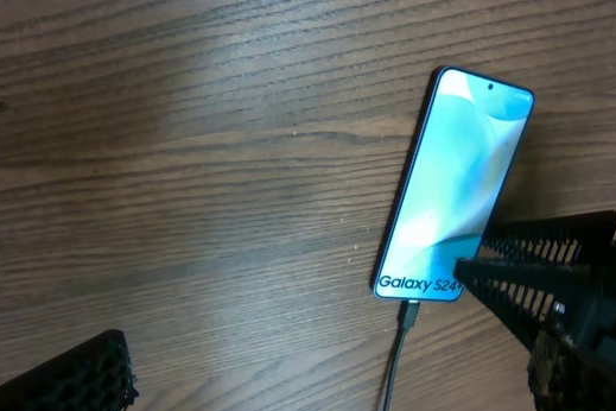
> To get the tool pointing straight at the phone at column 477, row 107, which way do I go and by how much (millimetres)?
Move 99 mm right and 27 mm up to align with the phone.
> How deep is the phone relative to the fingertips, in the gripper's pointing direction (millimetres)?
Still 173 mm.
